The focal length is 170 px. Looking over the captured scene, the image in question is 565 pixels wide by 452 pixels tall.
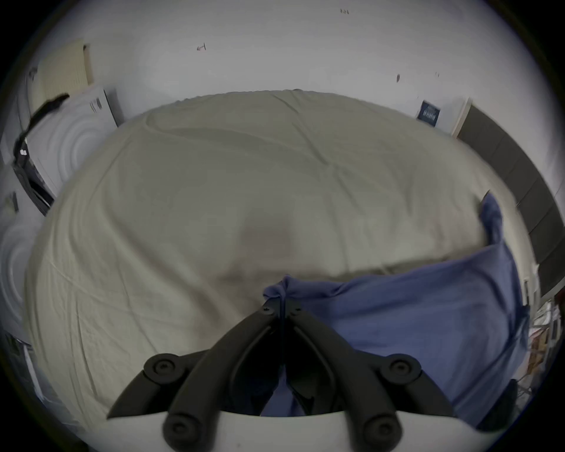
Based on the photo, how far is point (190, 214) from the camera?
0.513ft

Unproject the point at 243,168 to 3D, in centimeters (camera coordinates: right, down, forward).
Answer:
(-4.8, -7.2, 19.7)

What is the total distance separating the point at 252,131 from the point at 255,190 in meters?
0.16

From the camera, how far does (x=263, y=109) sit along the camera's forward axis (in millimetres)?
347

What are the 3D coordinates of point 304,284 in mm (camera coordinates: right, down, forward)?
(17, 44, 122)

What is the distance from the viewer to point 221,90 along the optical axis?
0.61 metres

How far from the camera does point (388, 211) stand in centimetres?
16.9

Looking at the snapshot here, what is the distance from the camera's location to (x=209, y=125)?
0.29 metres

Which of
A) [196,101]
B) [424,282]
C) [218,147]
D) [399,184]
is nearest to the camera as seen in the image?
[424,282]

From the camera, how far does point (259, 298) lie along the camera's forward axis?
117 millimetres

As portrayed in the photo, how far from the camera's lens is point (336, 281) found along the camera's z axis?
12.6cm

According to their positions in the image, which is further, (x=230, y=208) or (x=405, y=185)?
(x=405, y=185)

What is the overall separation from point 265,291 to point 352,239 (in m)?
0.09

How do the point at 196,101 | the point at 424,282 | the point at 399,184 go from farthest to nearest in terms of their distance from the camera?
the point at 196,101, the point at 399,184, the point at 424,282

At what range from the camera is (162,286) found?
115 millimetres

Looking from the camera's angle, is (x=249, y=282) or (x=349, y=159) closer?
(x=249, y=282)

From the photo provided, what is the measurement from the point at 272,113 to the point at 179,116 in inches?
11.62

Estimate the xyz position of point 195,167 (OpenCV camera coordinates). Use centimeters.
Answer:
(-11.8, -8.1, 19.9)

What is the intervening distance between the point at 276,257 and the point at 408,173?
257 mm

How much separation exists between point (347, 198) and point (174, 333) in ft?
0.69

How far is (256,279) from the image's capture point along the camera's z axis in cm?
12.5

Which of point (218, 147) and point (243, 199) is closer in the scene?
point (243, 199)

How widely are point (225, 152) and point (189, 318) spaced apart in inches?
8.37
